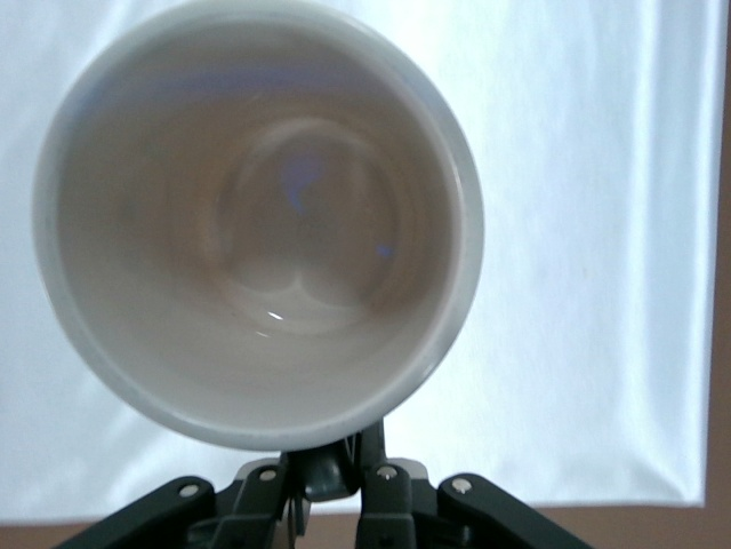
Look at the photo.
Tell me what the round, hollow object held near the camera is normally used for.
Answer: It is normally used for holding drinks.
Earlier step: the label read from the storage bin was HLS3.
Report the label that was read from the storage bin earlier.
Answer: The label read from the storage bin was HLS3.
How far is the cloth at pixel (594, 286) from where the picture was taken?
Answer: Its depth is about 27.5 cm.
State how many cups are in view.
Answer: One cup.
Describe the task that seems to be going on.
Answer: The gripper seems to be picking up or placing a cup over a white cloth.
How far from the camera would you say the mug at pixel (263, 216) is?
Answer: Roughly 17.2 cm from the viewpoint.
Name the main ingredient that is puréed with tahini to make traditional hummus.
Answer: Chickpeas.
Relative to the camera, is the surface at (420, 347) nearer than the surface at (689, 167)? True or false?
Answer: true
